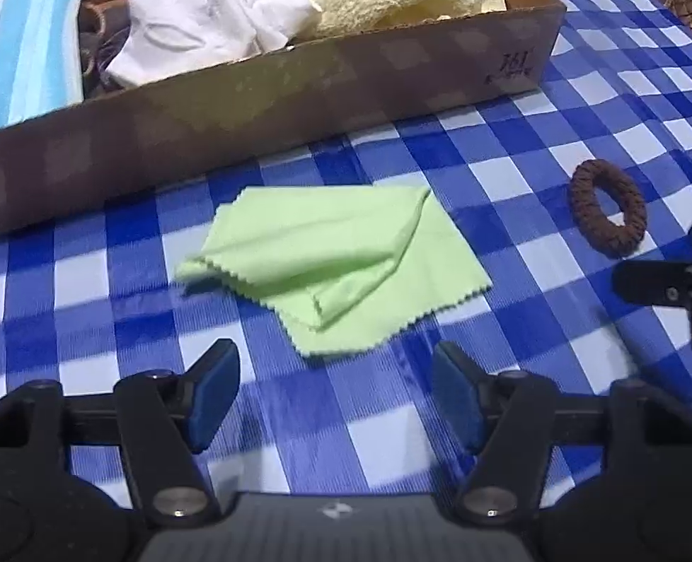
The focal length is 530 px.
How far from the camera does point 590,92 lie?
12.37 inches

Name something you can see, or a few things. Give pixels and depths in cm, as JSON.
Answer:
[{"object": "folded lime-green cloth", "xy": [344, 259], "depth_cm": 22.0}]

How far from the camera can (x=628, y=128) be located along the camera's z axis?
0.977 ft

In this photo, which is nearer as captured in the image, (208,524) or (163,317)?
(208,524)

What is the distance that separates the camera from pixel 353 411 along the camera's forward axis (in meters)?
0.202

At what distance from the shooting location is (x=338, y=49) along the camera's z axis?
0.221 metres

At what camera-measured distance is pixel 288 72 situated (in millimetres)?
222

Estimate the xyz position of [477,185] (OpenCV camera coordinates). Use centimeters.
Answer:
(6.9, -4.9, 26.4)

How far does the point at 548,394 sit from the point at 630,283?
5.18 inches

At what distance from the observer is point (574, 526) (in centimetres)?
5.6

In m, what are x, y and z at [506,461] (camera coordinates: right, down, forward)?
(0.024, 0.027, 0.072)

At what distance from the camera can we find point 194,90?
0.684ft

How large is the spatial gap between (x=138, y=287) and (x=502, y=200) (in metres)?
0.182

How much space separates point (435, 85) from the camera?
0.881ft

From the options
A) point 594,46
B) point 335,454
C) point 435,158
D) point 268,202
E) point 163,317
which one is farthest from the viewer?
point 594,46

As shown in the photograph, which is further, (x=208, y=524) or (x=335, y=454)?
(x=335, y=454)

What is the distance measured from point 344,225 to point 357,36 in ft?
0.280

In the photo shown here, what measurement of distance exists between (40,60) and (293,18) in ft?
0.508
